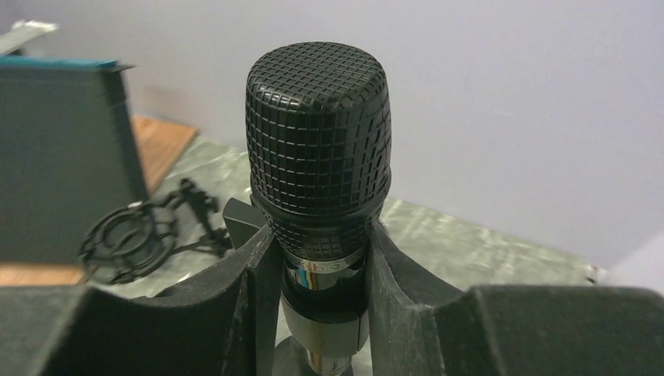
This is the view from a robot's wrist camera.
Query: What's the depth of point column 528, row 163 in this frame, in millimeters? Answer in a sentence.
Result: Point column 528, row 163 is at a depth of 489mm.
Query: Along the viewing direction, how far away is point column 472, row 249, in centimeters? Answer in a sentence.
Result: In this image, the depth of point column 472, row 249 is roughly 57.9cm.
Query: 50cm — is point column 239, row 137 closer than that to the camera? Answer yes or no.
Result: no
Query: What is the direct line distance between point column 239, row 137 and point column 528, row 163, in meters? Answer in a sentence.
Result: Point column 239, row 137 and point column 528, row 163 are 0.524m apart.
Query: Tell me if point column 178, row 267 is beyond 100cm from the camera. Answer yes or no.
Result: no
